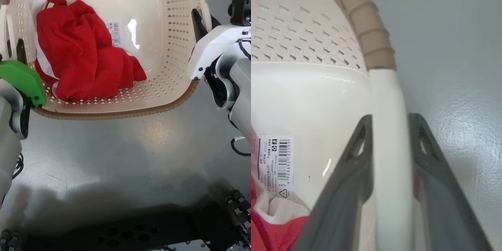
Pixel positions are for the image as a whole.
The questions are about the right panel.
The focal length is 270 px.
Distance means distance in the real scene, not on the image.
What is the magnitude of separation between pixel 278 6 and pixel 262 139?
11.8cm

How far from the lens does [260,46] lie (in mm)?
201

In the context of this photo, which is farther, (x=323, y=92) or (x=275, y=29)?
(x=323, y=92)

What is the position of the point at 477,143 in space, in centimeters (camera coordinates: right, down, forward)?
(8.1, 1.4, 21.4)

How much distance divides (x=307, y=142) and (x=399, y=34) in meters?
0.122

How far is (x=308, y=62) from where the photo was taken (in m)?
0.212

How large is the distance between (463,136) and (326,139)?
0.111 m

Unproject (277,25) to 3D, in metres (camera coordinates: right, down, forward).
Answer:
(-0.066, -0.067, 0.173)

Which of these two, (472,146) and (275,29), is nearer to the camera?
(275,29)

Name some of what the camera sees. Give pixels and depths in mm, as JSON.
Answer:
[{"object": "barcode label", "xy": [275, 167], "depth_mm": 226}]

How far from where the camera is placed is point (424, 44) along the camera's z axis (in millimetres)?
224

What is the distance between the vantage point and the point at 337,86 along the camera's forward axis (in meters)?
0.219

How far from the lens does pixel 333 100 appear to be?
222 mm

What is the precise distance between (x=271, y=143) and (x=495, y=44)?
0.667ft

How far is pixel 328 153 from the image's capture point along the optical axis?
0.222 meters

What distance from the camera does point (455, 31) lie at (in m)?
0.219

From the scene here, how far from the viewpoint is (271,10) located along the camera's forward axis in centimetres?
15.9
